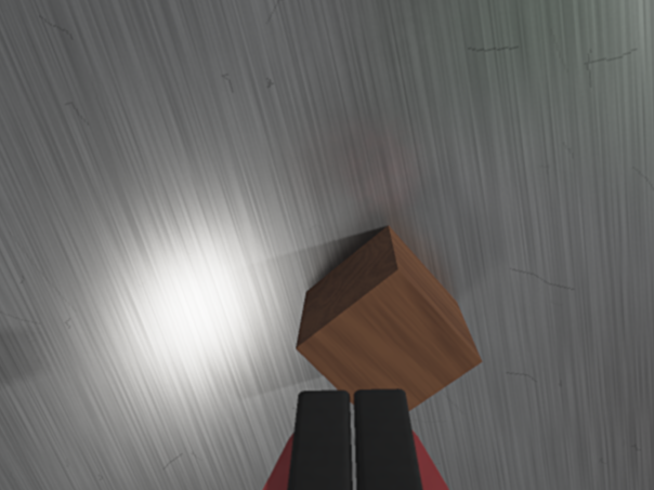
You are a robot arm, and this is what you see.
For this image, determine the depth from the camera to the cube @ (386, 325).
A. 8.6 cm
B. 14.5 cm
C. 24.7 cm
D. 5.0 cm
B.
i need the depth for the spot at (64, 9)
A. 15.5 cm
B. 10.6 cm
A.
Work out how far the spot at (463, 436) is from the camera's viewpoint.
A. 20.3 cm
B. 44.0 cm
A.
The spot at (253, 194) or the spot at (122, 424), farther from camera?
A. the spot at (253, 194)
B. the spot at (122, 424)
B.
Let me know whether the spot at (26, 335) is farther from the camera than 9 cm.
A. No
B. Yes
B.
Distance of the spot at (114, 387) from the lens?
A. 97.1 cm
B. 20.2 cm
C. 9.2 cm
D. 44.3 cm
B.
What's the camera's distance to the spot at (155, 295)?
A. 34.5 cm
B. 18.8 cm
B.
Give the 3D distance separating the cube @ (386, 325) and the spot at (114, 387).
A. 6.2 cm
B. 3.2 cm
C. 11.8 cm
C.
